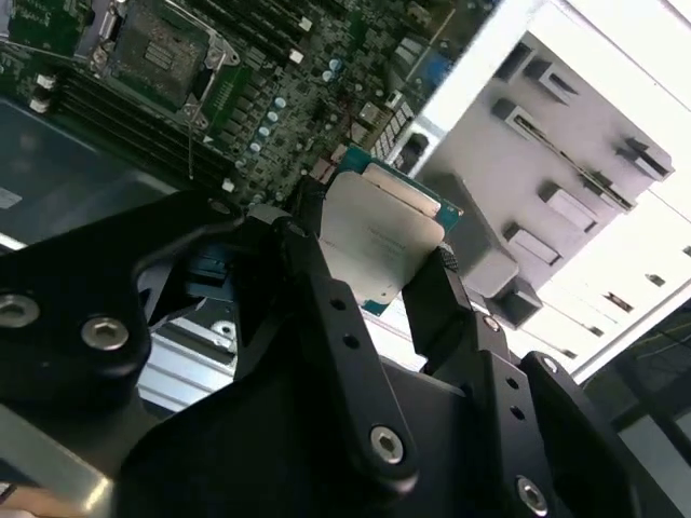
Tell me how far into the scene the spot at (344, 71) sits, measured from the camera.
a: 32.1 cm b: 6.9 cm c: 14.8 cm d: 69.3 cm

a

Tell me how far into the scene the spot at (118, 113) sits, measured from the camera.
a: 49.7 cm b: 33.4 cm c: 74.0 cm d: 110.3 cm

b

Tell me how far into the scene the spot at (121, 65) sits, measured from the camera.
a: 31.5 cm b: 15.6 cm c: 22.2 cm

a

